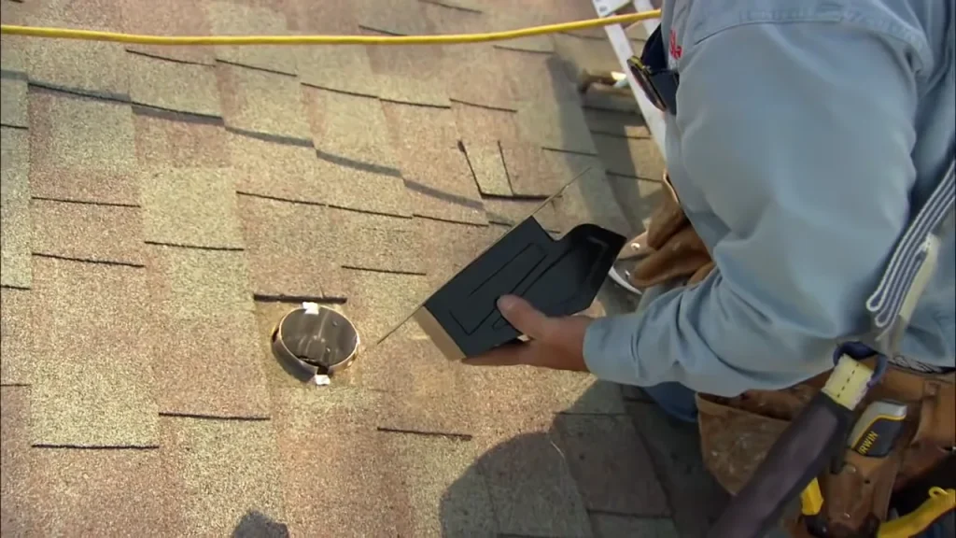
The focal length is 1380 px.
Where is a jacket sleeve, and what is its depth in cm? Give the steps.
Position in the image: (777, 206)
Opposite edges: (702, 390), (850, 26)
Size in pixels = √((850 − 702)² + (390 − 26)²) = 393 px
True size ≈ 40.0 cm
Distance from the camera = focal length × true size / size in pixels = 1380 × 40.0 / 393 = 140.5 cm
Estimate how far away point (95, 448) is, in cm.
153.8
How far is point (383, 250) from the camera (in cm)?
190.1
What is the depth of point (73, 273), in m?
1.615
